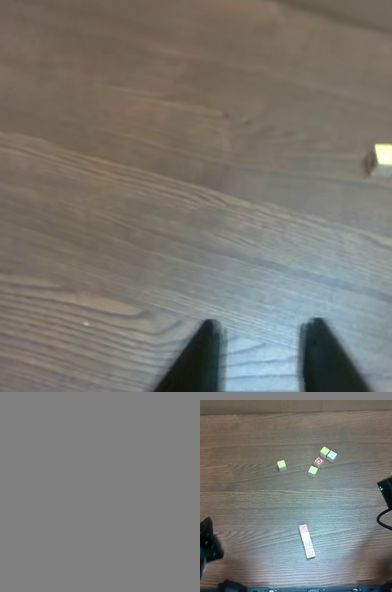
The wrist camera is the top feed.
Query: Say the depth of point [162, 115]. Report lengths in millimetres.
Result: 566 mm
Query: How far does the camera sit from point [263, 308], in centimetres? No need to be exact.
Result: 45 cm
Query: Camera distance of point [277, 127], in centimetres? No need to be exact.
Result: 56 cm
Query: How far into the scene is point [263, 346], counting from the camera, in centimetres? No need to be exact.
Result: 43 cm
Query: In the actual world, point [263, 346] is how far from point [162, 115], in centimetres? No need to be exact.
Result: 32 cm
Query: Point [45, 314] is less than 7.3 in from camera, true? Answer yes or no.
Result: no
